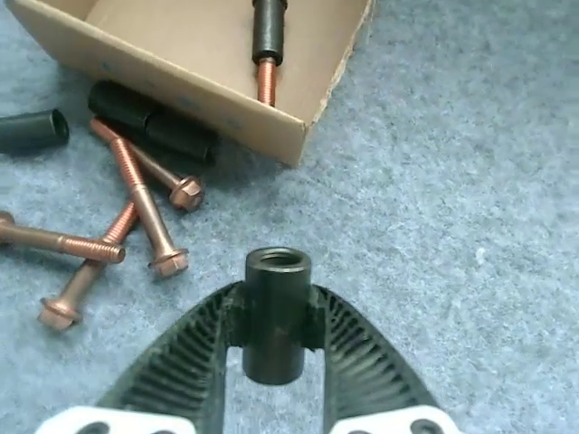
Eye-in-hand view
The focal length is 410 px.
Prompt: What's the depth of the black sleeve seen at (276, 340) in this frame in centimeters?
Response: 10.8 cm

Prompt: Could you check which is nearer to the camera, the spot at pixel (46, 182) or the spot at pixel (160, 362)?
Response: the spot at pixel (160, 362)

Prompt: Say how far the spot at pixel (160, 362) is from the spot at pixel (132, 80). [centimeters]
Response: 16.7 cm

